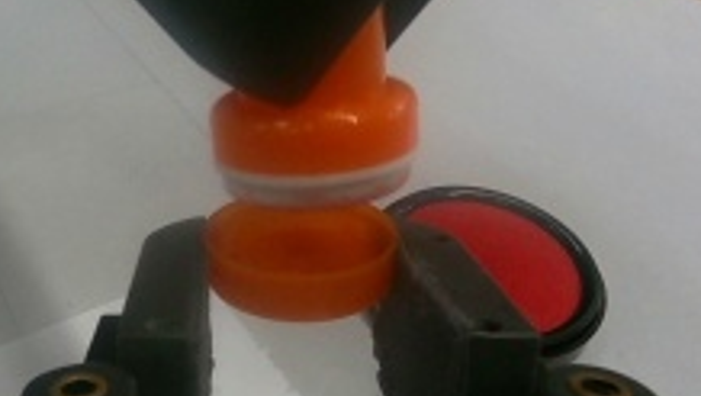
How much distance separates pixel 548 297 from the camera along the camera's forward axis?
0.206m

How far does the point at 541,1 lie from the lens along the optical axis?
0.387 m

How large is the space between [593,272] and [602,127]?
0.344 feet

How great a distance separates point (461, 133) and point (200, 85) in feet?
0.350

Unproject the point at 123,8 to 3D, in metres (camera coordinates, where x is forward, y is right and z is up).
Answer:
(0.329, -0.109, 0.092)

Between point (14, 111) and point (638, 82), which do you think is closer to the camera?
point (14, 111)

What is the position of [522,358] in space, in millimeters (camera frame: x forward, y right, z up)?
(75, 17, -17)

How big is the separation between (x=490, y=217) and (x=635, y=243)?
0.055 meters

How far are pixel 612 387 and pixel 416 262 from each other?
0.98 inches

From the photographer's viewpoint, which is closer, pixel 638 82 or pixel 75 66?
pixel 75 66

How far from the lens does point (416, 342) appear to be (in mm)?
85

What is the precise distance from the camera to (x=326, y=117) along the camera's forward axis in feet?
0.283

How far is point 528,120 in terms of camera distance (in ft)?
0.981

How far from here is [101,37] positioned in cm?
30.6

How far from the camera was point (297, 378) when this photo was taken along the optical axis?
18.5cm

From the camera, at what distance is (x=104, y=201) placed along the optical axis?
22.6 centimetres

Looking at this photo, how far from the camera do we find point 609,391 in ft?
0.246

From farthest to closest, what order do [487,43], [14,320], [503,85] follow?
[487,43] > [503,85] > [14,320]

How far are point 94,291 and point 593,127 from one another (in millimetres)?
208

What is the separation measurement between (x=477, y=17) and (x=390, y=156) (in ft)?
0.990

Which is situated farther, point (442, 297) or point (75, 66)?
point (75, 66)

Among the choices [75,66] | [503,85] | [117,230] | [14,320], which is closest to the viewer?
[14,320]

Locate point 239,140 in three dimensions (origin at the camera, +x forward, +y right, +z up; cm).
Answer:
(7.8, -1.3, 0.6)
